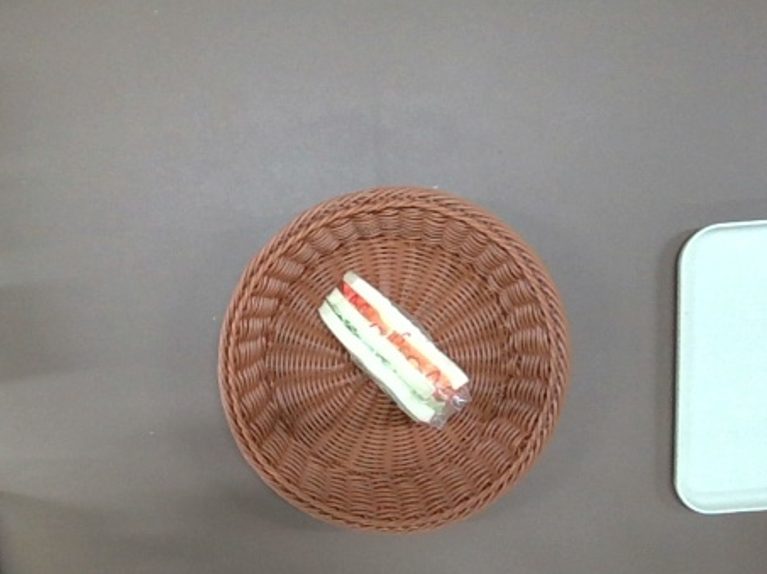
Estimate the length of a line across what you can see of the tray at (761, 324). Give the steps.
True size: about 26.3 cm
Opposite edges: (759, 222), (759, 510)
Size in pixels = 510 - 222 = 288 px
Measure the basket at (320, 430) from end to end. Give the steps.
True size: about 28.6 cm
Opposite edges: (220, 359), (568, 359)
Size in pixels = 568 - 220 = 348 px
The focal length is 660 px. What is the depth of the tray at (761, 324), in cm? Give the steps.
Distance = focal length * true size / size in pixels = 660 * 26.3 / 288 = 60.3 cm
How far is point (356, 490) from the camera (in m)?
0.60
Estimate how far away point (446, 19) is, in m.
0.55
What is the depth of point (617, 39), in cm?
55.0
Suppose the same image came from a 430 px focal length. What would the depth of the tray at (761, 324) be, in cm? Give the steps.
Distance = focal length * true size / size in pixels = 430 * 26.3 / 288 = 39.3 cm
